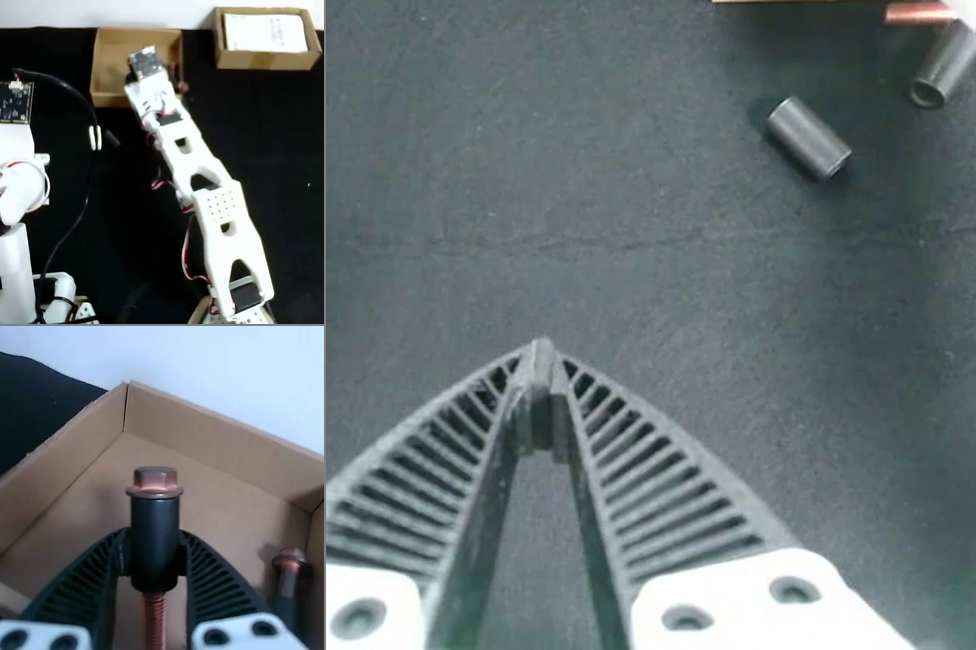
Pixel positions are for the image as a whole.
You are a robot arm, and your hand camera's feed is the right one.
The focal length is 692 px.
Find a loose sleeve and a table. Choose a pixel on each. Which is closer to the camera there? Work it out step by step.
Loose sleeve: pixel (809, 139), depth ~ 27.5 cm
Table: pixel (347, 143), depth ~ 30.9 cm
Comparison: 27.5 < 30.9
Closer to the camera: loose sleeve
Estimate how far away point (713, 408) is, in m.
0.270
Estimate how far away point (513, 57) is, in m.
0.311
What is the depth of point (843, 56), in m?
0.298
